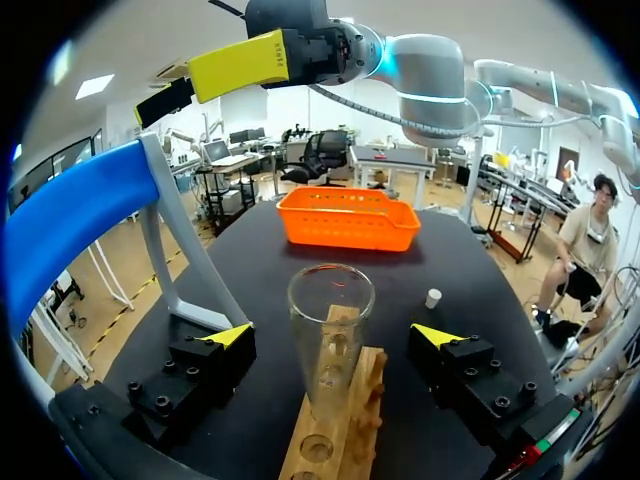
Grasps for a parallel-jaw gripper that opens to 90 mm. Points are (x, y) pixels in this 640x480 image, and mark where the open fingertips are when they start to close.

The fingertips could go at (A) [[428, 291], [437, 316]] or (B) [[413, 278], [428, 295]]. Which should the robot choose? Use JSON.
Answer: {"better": "A", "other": "misses"}

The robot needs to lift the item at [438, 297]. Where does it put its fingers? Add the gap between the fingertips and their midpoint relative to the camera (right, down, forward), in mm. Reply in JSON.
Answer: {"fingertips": [[419, 297], [442, 308]], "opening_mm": 43, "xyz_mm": [160, 84, 302]}

